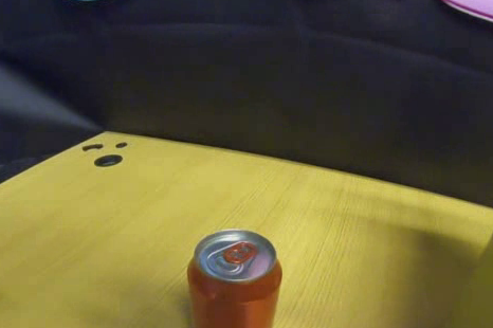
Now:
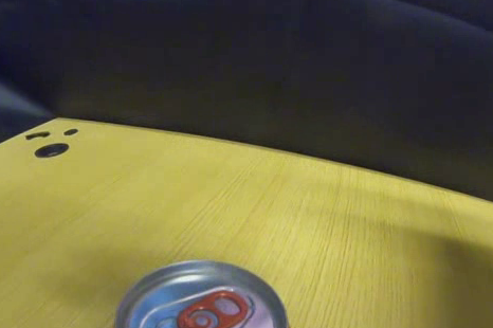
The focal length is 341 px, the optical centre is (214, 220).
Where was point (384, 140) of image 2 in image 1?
[377, 154]
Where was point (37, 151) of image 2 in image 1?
[95, 161]
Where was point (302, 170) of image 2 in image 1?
[311, 179]
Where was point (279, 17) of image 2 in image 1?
[291, 59]
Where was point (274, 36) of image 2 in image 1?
[288, 74]
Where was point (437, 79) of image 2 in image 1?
[416, 106]
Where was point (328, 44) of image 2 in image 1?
[329, 81]
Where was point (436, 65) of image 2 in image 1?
[415, 94]
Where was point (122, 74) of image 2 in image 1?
[166, 99]
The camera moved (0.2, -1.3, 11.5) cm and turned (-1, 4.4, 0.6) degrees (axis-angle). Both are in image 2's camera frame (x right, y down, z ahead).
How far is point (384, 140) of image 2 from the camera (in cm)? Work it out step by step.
Same point in image 1: (377, 154)
Lens distortion: too large to triangulate
Depth by eye: about 37.9 cm
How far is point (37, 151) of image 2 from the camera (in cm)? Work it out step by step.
Same point in image 1: (95, 161)
Lens distortion: too large to triangulate
Depth by eye: about 48.0 cm
